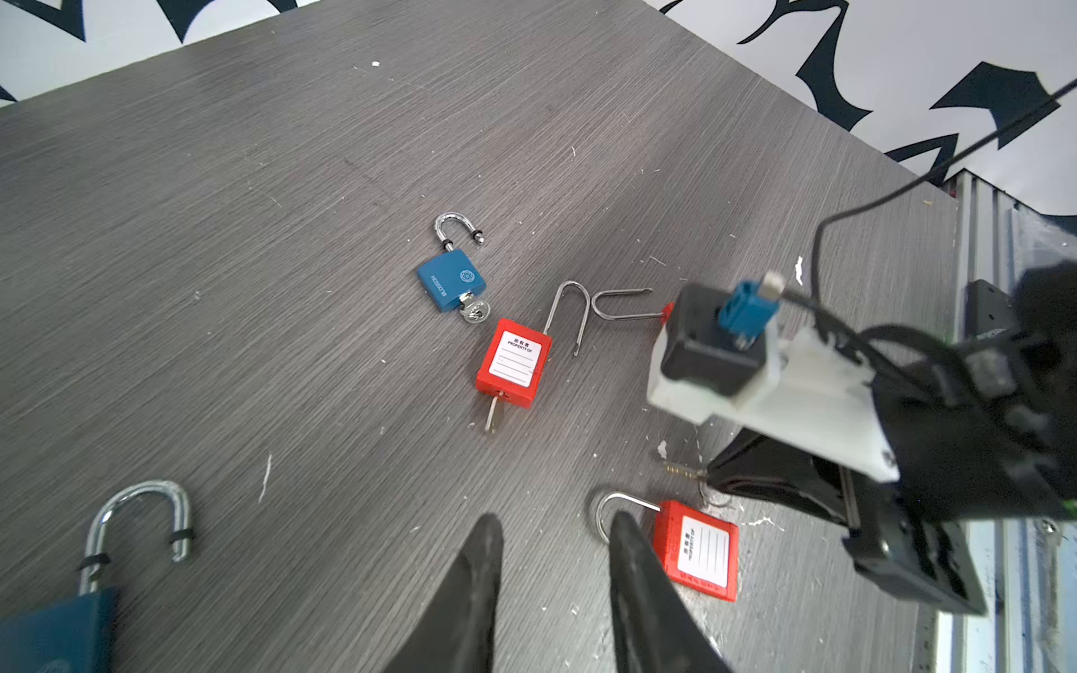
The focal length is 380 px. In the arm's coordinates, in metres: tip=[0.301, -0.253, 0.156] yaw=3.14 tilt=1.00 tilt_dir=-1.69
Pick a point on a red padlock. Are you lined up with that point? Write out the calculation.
Red padlock: at (697, 540)
Spot straight below the gripper: (505, 548)
Gap right in the picture ≈ 0.112 m
Gap up in the picture ≈ 0.003 m
Picture right, in the arm's axes = (cos(yaw), sin(yaw)) = (cos(3.14), sin(3.14)) = (-1.000, 0.002)
Picture up, in the arm's axes = (-sin(yaw), cos(yaw)) = (-0.002, -1.000)
Move = gap right * picture right + gap up * picture up = 0.112 * (-1.000, 0.002) + 0.003 * (-0.002, -1.000) = (-0.112, -0.003) m
Target = tip + move = (0.301, -0.253) + (-0.112, -0.003) = (0.189, -0.256) m
Distance to move = sqrt((-0.112)^2 + (-0.003)^2) = 0.112 m
Lined up (within 0.02 m)? 0.112 >= 0.02, so no
